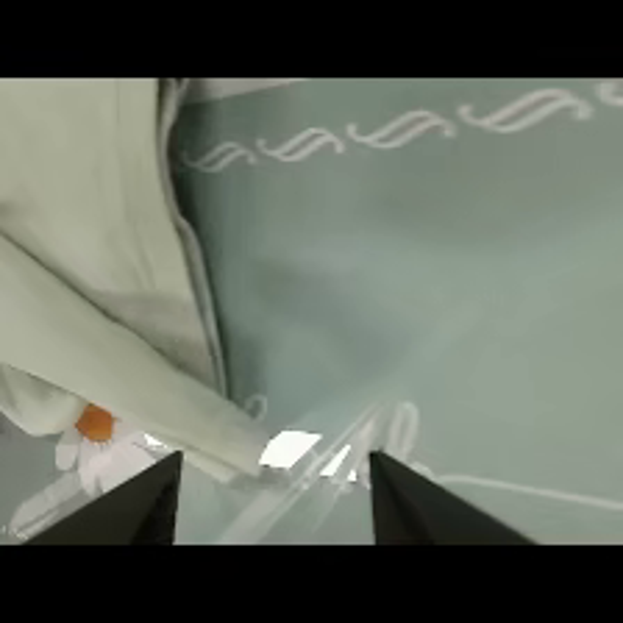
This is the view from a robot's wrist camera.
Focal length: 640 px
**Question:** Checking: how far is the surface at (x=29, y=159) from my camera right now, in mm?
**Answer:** around 275 mm

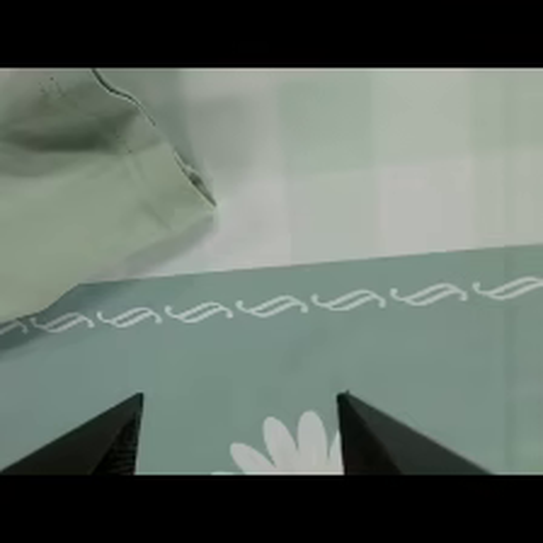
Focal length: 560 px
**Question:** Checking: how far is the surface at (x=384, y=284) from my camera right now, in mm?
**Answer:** around 259 mm

